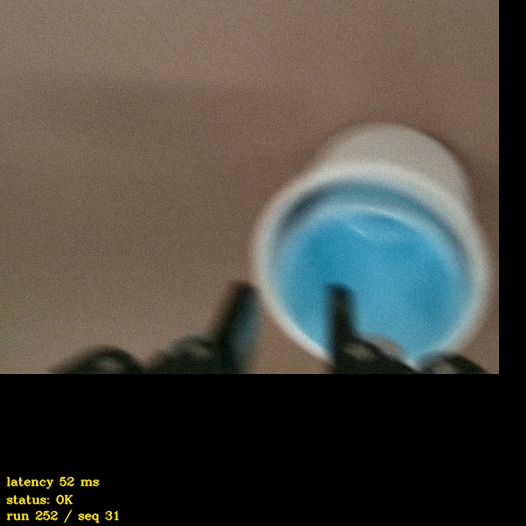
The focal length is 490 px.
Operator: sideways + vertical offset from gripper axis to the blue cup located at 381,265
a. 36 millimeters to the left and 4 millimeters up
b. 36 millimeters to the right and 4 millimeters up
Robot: b
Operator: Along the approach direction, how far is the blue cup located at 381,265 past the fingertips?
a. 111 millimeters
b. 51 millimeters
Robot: b
